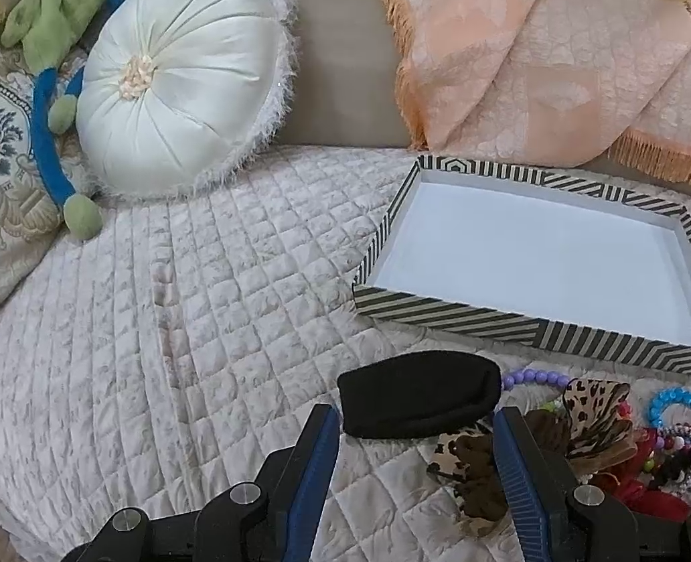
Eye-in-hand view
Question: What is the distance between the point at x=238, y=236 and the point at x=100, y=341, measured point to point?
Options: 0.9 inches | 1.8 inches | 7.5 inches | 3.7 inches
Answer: 7.5 inches

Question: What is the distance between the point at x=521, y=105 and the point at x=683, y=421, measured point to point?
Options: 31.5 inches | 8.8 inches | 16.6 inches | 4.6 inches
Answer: 16.6 inches

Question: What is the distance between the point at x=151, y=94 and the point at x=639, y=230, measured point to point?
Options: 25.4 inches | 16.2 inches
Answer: 25.4 inches

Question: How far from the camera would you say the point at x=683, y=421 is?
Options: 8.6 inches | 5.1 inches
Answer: 8.6 inches

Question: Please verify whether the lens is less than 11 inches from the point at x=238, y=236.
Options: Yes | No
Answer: No

